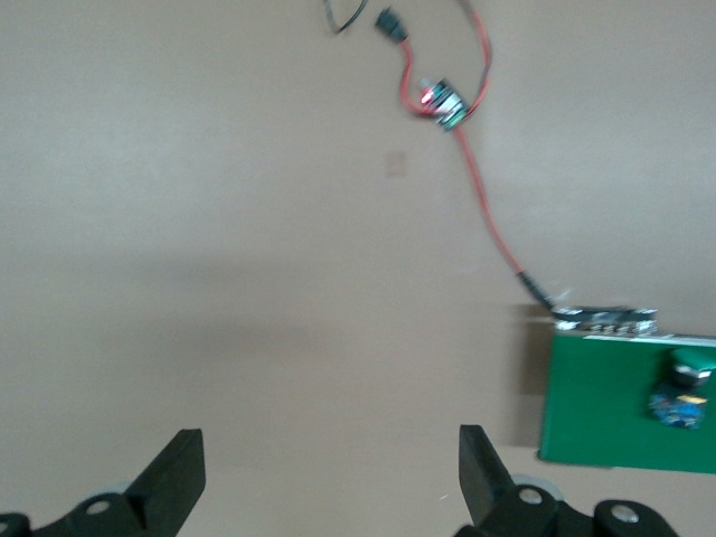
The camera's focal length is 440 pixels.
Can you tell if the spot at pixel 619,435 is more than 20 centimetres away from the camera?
yes
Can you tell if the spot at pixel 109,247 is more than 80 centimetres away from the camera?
no
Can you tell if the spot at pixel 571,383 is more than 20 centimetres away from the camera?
yes
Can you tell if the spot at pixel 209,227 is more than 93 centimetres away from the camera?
no
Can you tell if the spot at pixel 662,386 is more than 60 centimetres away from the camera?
no
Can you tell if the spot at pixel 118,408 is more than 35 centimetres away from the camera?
yes
